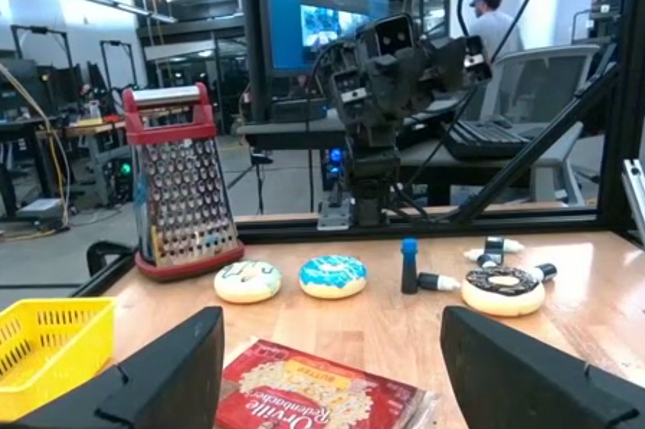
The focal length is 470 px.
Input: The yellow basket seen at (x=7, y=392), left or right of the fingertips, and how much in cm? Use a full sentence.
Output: For the fingers to line up with the yellow basket, the hand should shift 21.2 cm left.
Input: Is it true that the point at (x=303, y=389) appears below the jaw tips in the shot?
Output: Yes.
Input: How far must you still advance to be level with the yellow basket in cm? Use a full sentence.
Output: Only counting the approach direction, the yellow basket is forward of the fingertip plane by 17.7 cm.
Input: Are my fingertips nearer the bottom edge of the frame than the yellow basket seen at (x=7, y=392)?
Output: No.
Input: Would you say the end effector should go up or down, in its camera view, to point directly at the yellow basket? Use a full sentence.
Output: In the camera picture, the jaws need to travel toward the yellow basket by going down.
